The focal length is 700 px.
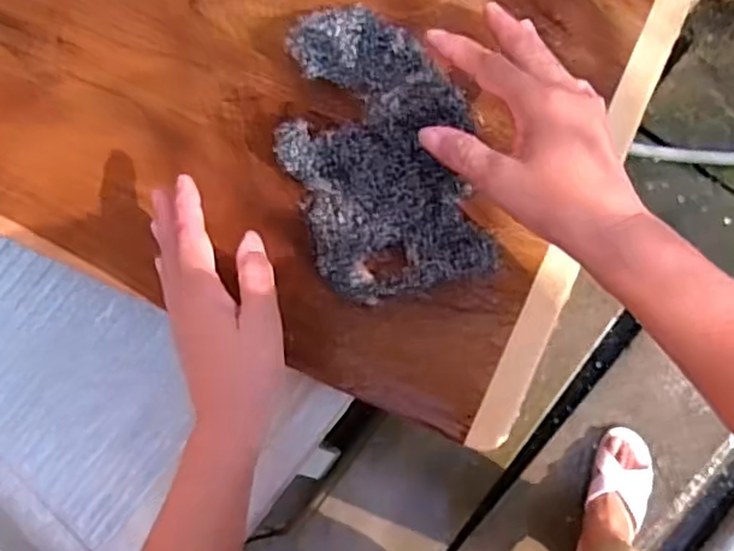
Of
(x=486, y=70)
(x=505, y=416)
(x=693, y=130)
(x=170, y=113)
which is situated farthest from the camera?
(x=693, y=130)

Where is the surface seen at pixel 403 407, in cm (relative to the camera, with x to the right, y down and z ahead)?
(2.7, 9.5, 49.9)

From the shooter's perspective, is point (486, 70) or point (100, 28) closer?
point (486, 70)

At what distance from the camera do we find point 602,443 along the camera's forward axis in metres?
1.149

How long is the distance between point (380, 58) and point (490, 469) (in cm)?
84.8

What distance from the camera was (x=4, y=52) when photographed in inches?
22.36

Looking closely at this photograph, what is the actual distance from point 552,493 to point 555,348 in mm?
247

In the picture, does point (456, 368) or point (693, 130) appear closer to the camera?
point (456, 368)

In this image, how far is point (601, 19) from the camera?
513 millimetres

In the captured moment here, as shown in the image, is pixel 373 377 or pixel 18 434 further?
pixel 18 434

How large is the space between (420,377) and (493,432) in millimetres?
64

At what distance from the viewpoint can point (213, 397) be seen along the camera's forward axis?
412 mm

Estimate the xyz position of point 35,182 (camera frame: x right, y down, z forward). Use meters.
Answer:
(-0.251, -0.071, 0.548)

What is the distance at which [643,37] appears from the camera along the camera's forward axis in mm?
506

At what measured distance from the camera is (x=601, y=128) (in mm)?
360

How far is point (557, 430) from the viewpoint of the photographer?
117.8 cm

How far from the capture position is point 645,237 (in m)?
0.338

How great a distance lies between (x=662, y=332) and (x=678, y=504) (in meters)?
0.935

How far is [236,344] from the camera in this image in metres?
0.413

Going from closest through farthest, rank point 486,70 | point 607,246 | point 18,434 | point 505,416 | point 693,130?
1. point 607,246
2. point 486,70
3. point 505,416
4. point 18,434
5. point 693,130

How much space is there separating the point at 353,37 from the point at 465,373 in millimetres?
254

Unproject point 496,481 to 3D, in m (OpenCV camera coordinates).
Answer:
(0.221, 0.352, 1.174)

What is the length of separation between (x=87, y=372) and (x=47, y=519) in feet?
0.398
